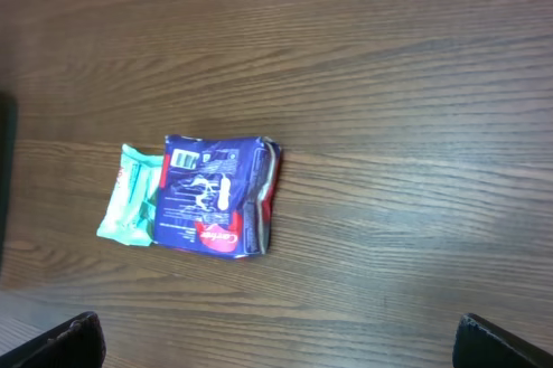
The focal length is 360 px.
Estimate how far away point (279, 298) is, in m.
0.396
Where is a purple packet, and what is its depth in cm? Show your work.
Position in the image: (218, 178)
Opposite edges: (208, 253), (223, 140)
Size in the image = sqrt((223 - 208)^2 + (253 - 140)^2) = 114 px
True size: about 11.9 cm
Depth = focal length * true size / size in the image = 360 * 11.9 / 114 = 37.6 cm
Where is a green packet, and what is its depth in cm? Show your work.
Position in the image: (127, 225)
Opposite edges: (122, 243), (148, 155)
Size in the image = sqrt((148 - 122)^2 + (243 - 155)^2) = 92 px
True size: about 11.7 cm
Depth = focal length * true size / size in the image = 360 * 11.7 / 92 = 45.8 cm
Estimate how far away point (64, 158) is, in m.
0.549
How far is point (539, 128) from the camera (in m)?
0.317
